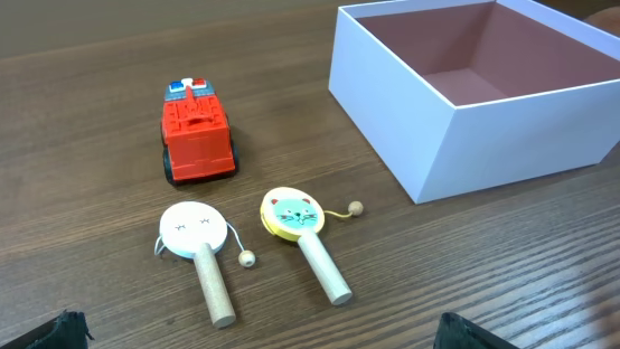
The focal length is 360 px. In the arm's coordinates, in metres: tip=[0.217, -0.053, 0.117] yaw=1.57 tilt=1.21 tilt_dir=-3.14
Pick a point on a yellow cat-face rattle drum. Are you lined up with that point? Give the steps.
Yellow cat-face rattle drum: pixel (292, 213)
Spot straight below the gripper: below the picture
Error right in the picture ≈ 0.021 m
Error up in the picture ≈ 0.143 m
Picture right, in the arm's axes = (cos(yaw), sin(yaw)) = (cos(1.57), sin(1.57)) = (0.001, 1.000)
Picture up, in the arm's axes = (-sin(yaw), cos(yaw)) = (-1.000, 0.001)
Move = error right * picture right + error up * picture up = 0.021 * (0.001, 1.000) + 0.143 * (-1.000, 0.001) = (-0.143, 0.021) m
New position = tip + move = (0.217, -0.053) + (-0.143, 0.021) = (0.074, -0.032) m
Length of the move = sqrt((-0.143)^2 + 0.021^2) = 0.145 m
Lined up (within 0.02 m)? 0.145 >= 0.02, so no
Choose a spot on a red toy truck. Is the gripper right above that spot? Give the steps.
Red toy truck: pixel (200, 151)
Spot straight below the gripper: below the picture
Error right in the picture ≈ -0.048 m
Error up in the picture ≈ 0.179 m
Picture right, in the arm's axes = (cos(yaw), sin(yaw)) = (cos(1.57), sin(1.57)) = (0.001, 1.000)
Picture up, in the arm's axes = (-sin(yaw), cos(yaw)) = (-1.000, 0.001)
Move = error right * picture right + error up * picture up = -0.048 * (0.001, 1.000) + 0.179 * (-1.000, 0.001) = (-0.179, -0.048) m
New position = tip + move = (0.217, -0.053) + (-0.179, -0.048) = (0.038, -0.101) m
Length of the move = sqrt((-0.179)^2 + (-0.048)^2) = 0.185 m
Lined up (within 0.02 m)? 0.185 >= 0.02, so no
